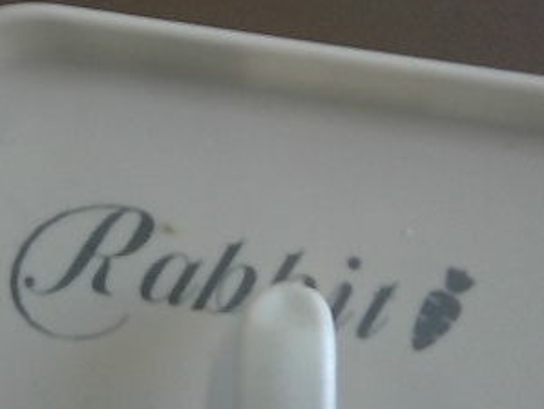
Input: how far away is the point at (329, 196) from the camera in this shot
(in cm)
Output: Somewhere near 16.3 centimeters.
Input: Depth of the point at (64, 145) from the viewer? (in cm)
Output: Its depth is about 16.1 centimeters.
Input: So how far away from us is the point at (219, 243) in this picture? (in cm)
Output: The camera is 16.4 centimeters from the point at (219, 243).
Input: Find the distance between the point at (424, 380) and the point at (329, 196). (in cm)
Output: Straight line: 4.0 centimeters.
Input: I'm wondering how far the point at (523, 238) is from the point at (119, 298). (in cm)
Output: The distance is about 7.8 centimeters.
